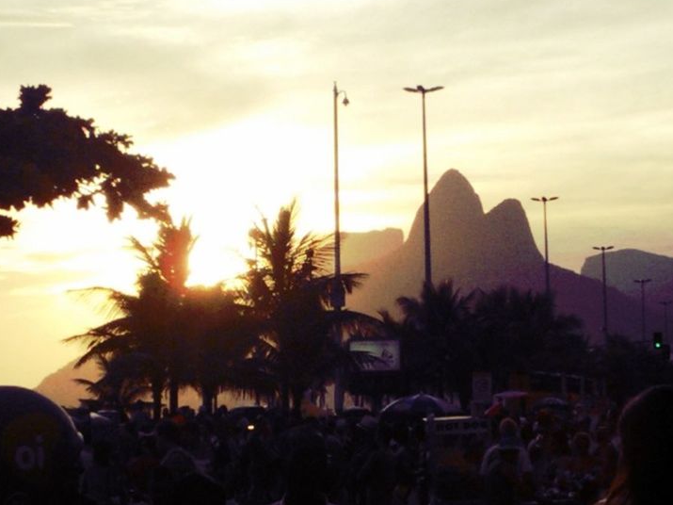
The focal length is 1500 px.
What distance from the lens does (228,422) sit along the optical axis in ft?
100

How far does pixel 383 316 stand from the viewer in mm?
74544

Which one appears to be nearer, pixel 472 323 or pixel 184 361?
pixel 184 361

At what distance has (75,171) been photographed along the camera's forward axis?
1581 cm

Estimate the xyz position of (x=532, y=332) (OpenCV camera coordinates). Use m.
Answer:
(9.79, 3.98, 74.91)

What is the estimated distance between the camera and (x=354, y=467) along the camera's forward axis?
22900mm

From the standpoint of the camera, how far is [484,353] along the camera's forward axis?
70301mm

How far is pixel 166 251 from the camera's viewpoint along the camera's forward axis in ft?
161

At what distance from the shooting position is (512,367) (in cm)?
7149

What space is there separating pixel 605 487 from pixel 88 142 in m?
6.56

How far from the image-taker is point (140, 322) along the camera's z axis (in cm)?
4870

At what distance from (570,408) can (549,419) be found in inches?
932

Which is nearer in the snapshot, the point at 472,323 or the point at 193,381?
the point at 193,381

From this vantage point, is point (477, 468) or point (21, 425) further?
point (477, 468)

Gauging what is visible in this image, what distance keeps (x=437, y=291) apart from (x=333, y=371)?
2287 cm

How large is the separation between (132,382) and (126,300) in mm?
3716

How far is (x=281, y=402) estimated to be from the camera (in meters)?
49.2

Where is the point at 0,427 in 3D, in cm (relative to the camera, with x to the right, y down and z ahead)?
(-214, 111, 962)

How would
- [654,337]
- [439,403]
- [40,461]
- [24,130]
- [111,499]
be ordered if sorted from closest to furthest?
1. [40,461]
2. [24,130]
3. [111,499]
4. [654,337]
5. [439,403]

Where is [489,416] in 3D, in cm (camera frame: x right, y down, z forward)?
(319, 341, 3112)

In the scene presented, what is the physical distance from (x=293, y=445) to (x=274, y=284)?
41.6 meters

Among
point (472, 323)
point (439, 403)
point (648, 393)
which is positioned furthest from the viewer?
point (472, 323)

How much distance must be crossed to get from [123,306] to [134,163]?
108 feet
